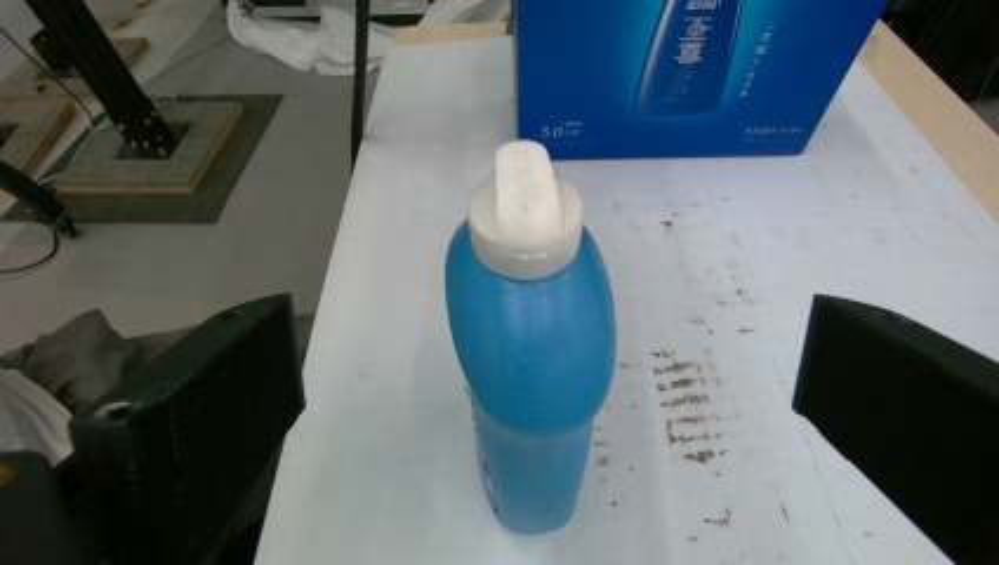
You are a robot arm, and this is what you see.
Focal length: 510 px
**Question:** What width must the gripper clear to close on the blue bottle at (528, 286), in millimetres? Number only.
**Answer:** 48

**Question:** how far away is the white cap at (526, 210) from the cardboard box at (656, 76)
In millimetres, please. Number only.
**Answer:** 301

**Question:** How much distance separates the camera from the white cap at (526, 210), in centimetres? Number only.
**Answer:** 13.6

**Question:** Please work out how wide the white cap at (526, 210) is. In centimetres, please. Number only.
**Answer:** 3.1

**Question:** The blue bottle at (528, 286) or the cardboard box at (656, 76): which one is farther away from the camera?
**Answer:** cardboard box

